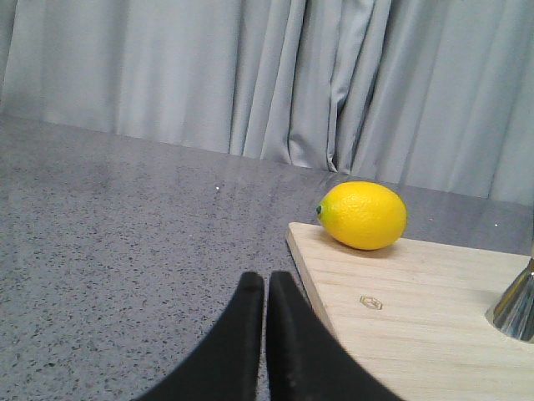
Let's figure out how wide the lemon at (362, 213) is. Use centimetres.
I'd estimate 7.8 cm.
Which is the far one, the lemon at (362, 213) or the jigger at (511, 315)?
I think the lemon.
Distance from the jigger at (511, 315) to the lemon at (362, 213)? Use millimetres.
It's about 134 mm.
